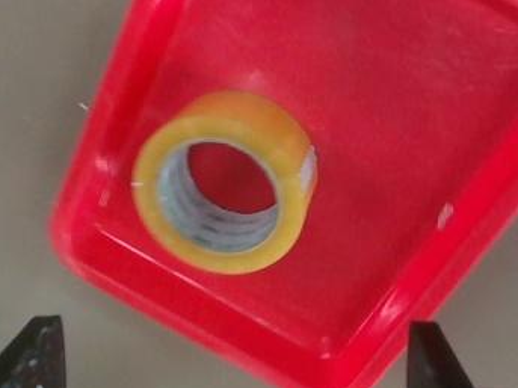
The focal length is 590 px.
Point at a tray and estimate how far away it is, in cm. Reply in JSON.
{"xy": [458, 103], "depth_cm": 36.1}
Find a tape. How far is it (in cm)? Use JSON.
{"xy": [157, 198], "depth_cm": 38.0}
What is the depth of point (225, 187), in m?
0.42
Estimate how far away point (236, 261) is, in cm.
38.3
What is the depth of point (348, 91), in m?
0.38
